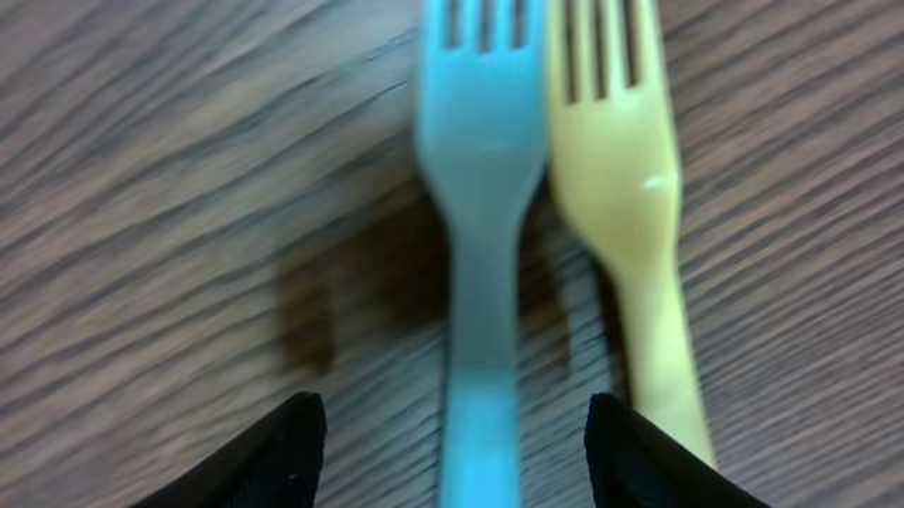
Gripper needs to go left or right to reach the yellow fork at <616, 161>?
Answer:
Hmm, right.
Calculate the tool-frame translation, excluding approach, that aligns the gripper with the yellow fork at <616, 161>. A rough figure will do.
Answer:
It's 3 cm right and 5 cm up.
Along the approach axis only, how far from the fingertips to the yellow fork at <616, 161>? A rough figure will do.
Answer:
2 cm.
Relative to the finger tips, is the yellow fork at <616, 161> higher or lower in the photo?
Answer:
In the photo, the yellow fork at <616, 161> appears higher than the finger tips.
